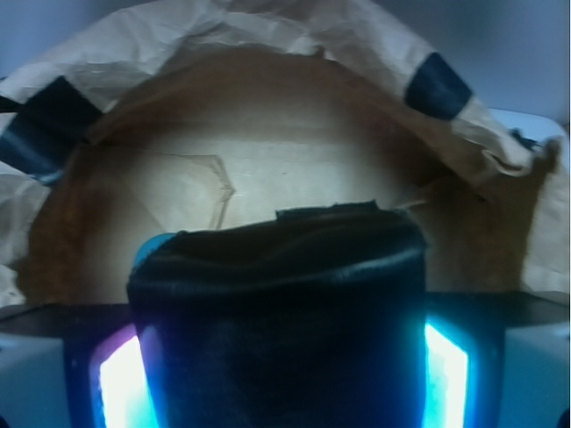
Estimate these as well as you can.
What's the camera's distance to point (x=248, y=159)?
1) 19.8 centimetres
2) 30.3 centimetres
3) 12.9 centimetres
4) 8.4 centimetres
1) 19.8 centimetres
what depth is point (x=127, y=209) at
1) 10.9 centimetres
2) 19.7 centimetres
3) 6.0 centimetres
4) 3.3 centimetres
2) 19.7 centimetres
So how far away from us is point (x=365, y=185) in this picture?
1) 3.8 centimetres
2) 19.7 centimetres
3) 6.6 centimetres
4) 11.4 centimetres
2) 19.7 centimetres
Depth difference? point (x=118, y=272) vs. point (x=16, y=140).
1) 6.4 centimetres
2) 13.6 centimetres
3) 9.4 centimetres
3) 9.4 centimetres
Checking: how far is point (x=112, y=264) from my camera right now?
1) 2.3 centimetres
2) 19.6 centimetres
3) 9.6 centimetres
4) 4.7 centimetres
2) 19.6 centimetres
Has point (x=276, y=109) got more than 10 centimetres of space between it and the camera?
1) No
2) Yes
2) Yes
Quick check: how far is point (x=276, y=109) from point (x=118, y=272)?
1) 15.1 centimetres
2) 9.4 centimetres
1) 15.1 centimetres
